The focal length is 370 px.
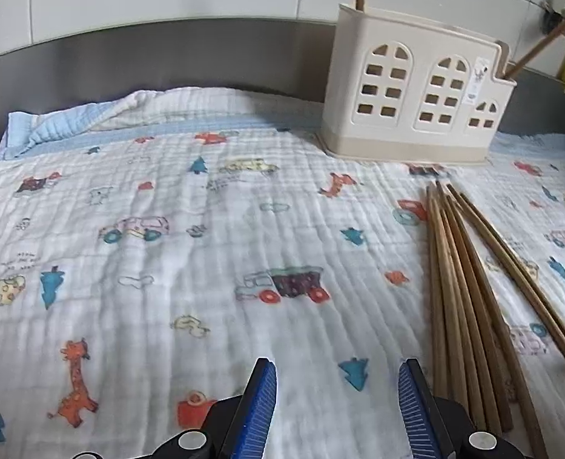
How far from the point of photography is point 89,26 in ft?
1.16

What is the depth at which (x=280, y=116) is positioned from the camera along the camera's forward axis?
0.41 meters

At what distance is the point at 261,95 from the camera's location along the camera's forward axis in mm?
411

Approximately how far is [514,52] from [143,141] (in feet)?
1.71

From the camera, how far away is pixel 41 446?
12.7 centimetres

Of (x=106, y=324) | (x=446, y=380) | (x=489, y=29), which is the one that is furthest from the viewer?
(x=489, y=29)

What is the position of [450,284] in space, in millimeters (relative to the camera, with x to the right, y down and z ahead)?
(105, 33, 215)

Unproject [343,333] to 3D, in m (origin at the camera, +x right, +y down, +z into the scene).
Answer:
(0.032, 0.056, 0.192)

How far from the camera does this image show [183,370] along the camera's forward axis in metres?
0.17

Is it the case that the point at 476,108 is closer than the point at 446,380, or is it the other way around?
the point at 446,380

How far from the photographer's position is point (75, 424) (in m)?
0.14

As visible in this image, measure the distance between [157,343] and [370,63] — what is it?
26.7cm

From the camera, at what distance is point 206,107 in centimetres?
39.1

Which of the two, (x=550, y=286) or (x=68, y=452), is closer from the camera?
(x=68, y=452)

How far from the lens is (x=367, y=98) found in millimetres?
314

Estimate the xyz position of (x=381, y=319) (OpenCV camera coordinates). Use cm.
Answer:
(5.5, 5.0, 20.1)

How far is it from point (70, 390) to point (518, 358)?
249 millimetres

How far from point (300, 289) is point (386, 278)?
5.6 centimetres

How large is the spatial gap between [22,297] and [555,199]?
50.4 cm

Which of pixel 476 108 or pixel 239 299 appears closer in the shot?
pixel 239 299

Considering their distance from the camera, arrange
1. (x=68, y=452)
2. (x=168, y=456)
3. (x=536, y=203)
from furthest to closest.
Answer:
(x=536, y=203)
(x=68, y=452)
(x=168, y=456)

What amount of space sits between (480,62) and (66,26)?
17.94 inches

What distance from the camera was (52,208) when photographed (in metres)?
0.27
